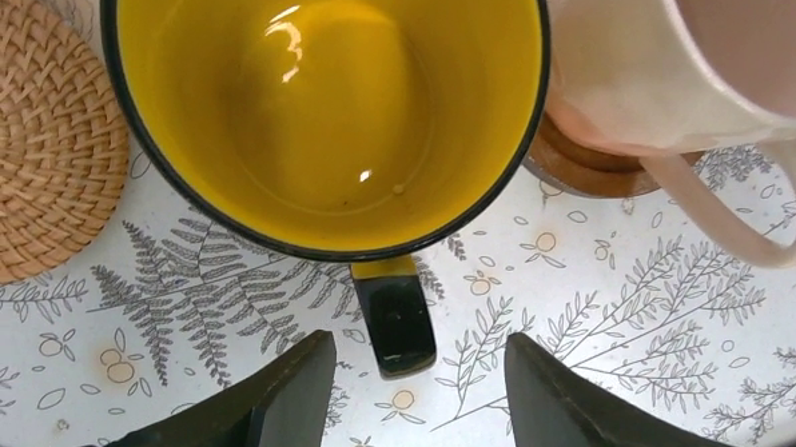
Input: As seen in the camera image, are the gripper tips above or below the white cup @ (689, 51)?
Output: Below.
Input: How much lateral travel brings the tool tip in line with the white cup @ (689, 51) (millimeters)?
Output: 62 mm to the right.
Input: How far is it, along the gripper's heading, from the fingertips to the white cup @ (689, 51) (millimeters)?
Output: 31 mm.
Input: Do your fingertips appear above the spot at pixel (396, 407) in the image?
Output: Yes.
